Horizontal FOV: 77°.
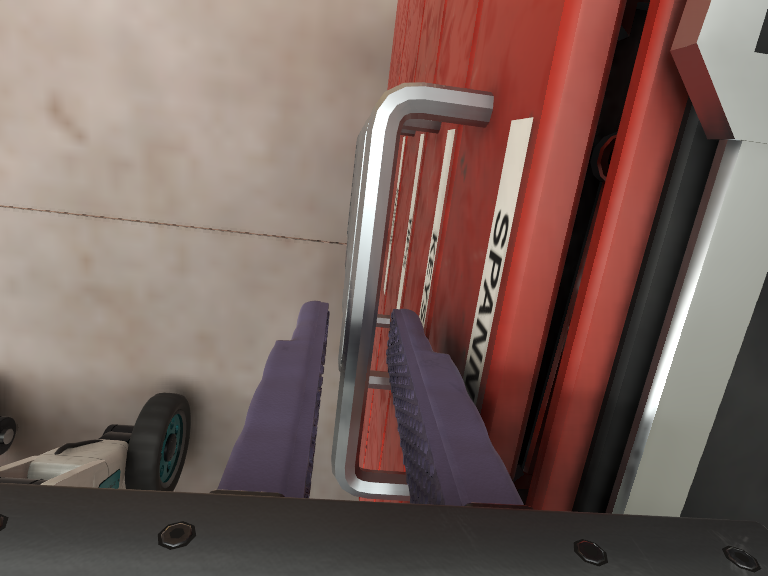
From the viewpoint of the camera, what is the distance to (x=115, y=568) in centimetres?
5.9

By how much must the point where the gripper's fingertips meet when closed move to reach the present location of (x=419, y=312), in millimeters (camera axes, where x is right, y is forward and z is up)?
(31, 62, 5)

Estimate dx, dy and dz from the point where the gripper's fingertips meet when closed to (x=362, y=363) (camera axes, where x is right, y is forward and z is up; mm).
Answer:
(3, -17, -11)

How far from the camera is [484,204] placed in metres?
0.16

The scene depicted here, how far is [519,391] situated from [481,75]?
0.12 metres

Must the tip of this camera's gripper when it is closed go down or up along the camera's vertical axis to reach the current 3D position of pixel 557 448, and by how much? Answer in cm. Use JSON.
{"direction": "down", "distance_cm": 2.6}

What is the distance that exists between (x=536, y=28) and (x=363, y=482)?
18.0cm

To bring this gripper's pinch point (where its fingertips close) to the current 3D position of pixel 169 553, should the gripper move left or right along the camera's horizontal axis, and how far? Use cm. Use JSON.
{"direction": "left", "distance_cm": 1.6}

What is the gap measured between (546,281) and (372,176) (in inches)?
2.86

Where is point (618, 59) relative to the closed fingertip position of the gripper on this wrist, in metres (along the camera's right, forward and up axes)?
(0.108, -0.009, 0.113)

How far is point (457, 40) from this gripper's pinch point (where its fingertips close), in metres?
0.15

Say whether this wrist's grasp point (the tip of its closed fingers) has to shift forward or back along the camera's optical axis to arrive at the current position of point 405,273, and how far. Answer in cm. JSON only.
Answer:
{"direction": "forward", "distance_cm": 13.5}

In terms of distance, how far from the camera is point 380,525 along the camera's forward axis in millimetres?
70

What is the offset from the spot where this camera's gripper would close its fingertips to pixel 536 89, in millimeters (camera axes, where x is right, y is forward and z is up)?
(51, -81, 71)

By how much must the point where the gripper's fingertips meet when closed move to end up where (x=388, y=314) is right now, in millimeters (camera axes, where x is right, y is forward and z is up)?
(15, 219, -5)

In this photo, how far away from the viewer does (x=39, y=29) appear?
824 mm

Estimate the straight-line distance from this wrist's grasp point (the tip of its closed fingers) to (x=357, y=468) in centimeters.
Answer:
6.0

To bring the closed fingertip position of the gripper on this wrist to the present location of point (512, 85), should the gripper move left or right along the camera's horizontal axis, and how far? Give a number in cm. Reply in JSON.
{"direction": "right", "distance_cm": 5.0}

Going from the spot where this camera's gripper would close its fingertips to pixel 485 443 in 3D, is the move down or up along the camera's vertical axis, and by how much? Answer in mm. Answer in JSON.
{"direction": "down", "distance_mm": 18}

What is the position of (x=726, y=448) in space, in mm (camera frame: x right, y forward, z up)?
(93, 130, -43)
